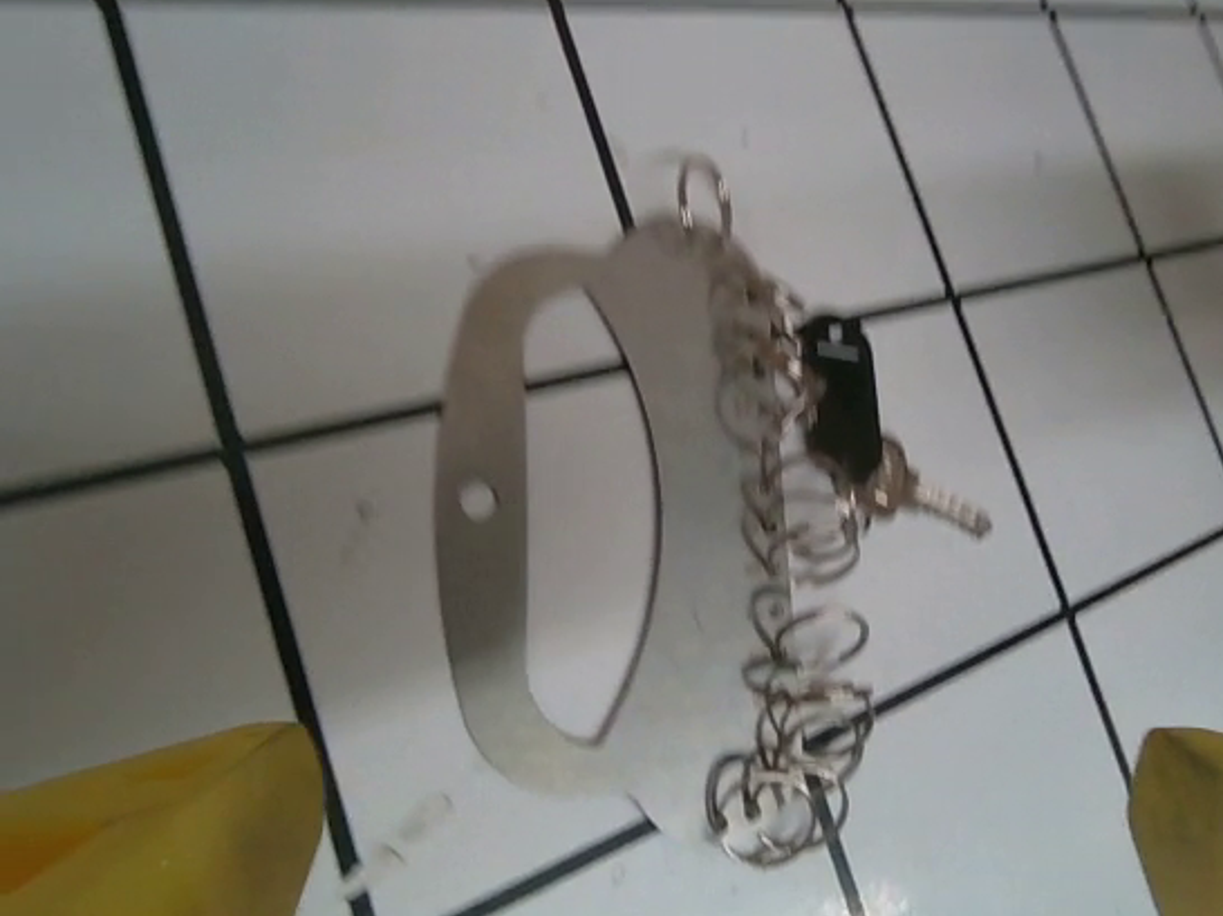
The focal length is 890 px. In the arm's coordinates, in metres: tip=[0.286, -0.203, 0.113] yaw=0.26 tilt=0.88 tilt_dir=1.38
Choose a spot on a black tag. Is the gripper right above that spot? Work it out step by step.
Black tag: pixel (841, 399)
Where the gripper would land: (486, 748)
Offset right in the picture ≈ 0.087 m
Offset up in the picture ≈ 0.089 m
Picture right, in the arm's axes = (cos(yaw), sin(yaw)) = (cos(0.26), sin(0.26)) = (0.966, 0.257)
Picture up, in the arm's axes = (-sin(yaw), cos(yaw)) = (-0.257, 0.966)
Move = offset right × picture right + offset up × picture up = 0.087 × (0.966, 0.257) + 0.089 × (-0.257, 0.966) = (0.061, 0.108) m
Target = tip + move = (0.286, -0.203) + (0.061, 0.108) = (0.347, -0.095) m
Length of the move = √(0.061² + 0.108²) = 0.124 m
Lined up (within 0.02 m)? 0.124 ≥ 0.02, so no
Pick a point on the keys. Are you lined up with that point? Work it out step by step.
Keys: pixel (919, 496)
Where the gripper would land: (486, 748)
Offset right in the picture ≈ 0.114 m
Offset up in the picture ≈ 0.066 m
Picture right, in the arm's axes = (cos(yaw), sin(yaw)) = (cos(0.26), sin(0.26)) = (0.966, 0.257)
Picture up, in the arm's axes = (-sin(yaw), cos(yaw)) = (-0.257, 0.966)
Move = offset right × picture right + offset up × picture up = 0.114 × (0.966, 0.257) + 0.066 × (-0.257, 0.966) = (0.093, 0.093) m
Target = tip + move = (0.286, -0.203) + (0.093, 0.093) = (0.379, -0.110) m
Length of the move = √(0.093² + 0.093²) = 0.132 m
Lined up (within 0.02 m)? 0.132 ≥ 0.02, so no
